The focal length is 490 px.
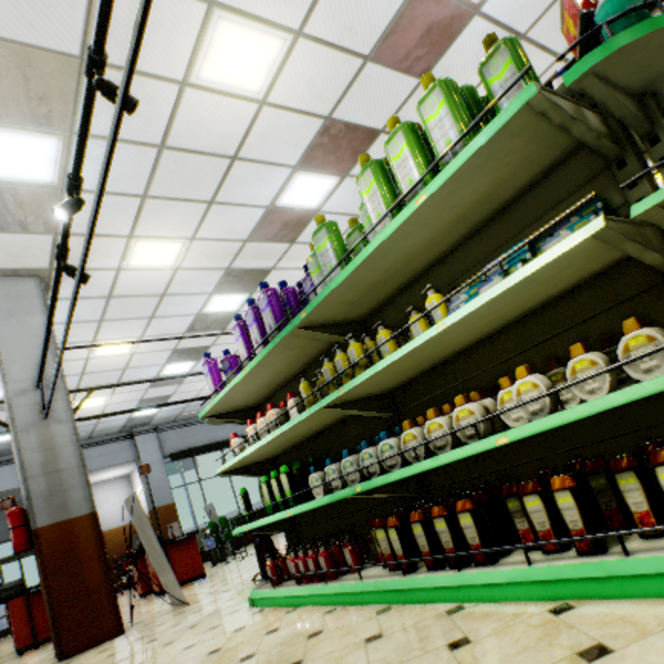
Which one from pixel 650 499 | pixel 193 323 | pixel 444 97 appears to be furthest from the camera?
pixel 193 323

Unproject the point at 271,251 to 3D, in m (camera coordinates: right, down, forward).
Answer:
(-1.02, -1.37, 8.89)

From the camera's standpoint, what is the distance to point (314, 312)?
10.7 feet

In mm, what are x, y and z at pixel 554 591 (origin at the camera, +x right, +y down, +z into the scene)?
(959, 1118, 1939)

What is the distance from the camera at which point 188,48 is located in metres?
4.94

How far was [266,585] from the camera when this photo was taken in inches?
178

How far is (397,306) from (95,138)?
4036mm

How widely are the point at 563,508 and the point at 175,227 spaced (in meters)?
6.68

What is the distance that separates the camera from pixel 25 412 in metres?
6.60

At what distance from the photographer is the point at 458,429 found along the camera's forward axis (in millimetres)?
2336

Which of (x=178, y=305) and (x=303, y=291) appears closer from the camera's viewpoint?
(x=303, y=291)

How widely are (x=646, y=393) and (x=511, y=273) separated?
734mm

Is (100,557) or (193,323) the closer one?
(100,557)

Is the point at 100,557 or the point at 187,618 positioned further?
the point at 100,557

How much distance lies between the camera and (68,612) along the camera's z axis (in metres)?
5.83

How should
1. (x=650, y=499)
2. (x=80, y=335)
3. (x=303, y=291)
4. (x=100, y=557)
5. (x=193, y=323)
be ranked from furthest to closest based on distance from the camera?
1. (x=193, y=323)
2. (x=80, y=335)
3. (x=100, y=557)
4. (x=303, y=291)
5. (x=650, y=499)

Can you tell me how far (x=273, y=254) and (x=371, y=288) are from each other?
6.07m

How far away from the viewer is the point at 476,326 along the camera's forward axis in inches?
98.3

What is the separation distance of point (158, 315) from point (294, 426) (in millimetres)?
7002

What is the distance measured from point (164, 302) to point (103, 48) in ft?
22.5

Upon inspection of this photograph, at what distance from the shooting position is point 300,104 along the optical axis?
5976 millimetres

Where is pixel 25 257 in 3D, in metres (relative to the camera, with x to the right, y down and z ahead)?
(-4.04, -0.94, 7.01)

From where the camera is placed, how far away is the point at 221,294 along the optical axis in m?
9.81
